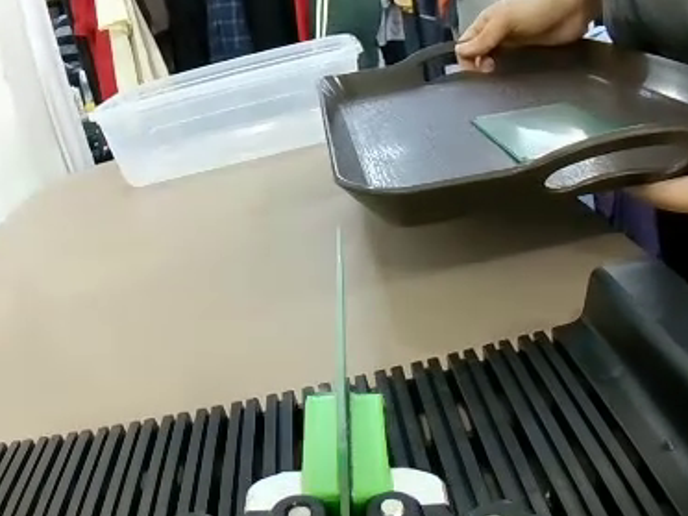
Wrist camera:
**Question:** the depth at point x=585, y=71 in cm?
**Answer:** The depth of point x=585, y=71 is 57.7cm.

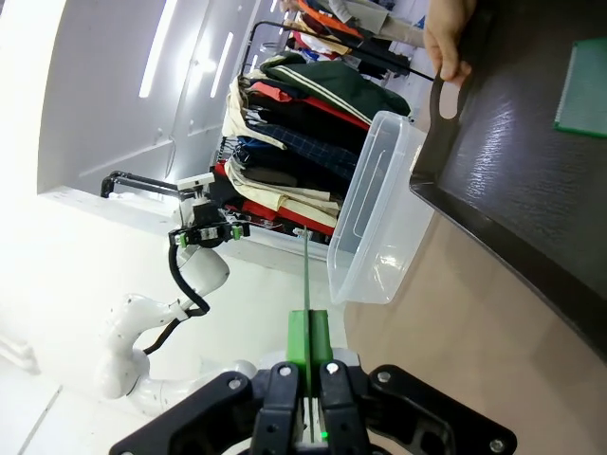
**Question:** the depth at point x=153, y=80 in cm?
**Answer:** The depth of point x=153, y=80 is 289.9cm.

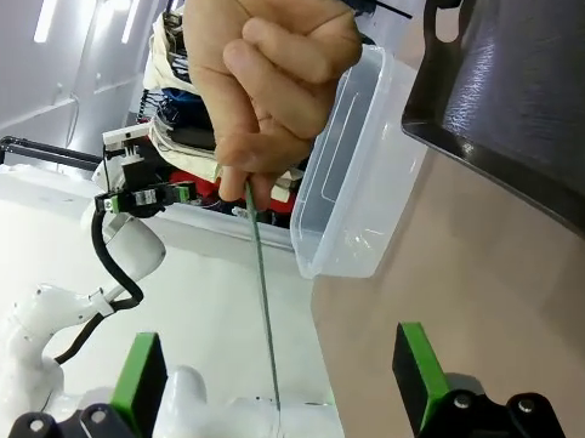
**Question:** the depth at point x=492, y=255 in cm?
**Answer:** The depth of point x=492, y=255 is 38.2cm.

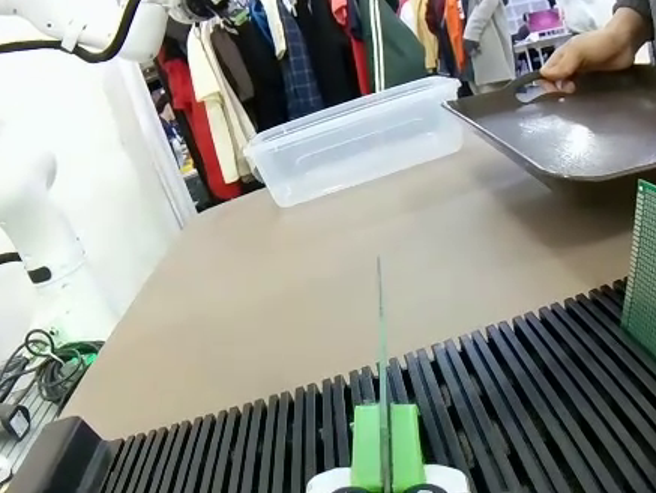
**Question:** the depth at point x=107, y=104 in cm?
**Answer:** The depth of point x=107, y=104 is 182.5cm.

